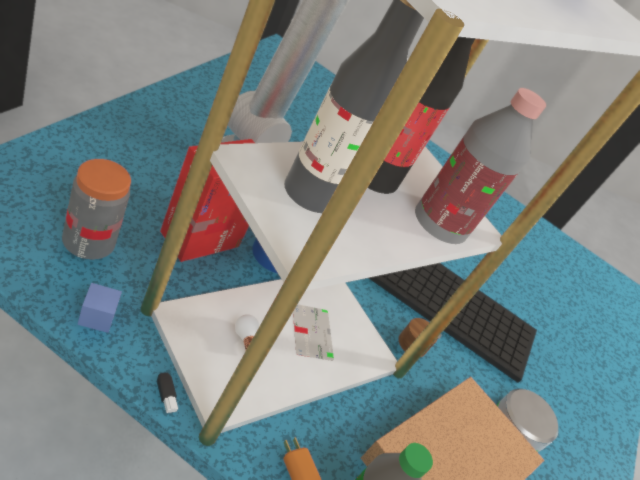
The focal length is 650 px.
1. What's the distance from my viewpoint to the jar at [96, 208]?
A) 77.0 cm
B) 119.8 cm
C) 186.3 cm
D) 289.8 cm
A)
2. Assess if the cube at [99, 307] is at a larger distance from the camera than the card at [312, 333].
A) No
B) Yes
A)
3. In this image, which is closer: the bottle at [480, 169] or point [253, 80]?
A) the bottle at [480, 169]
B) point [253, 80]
A)
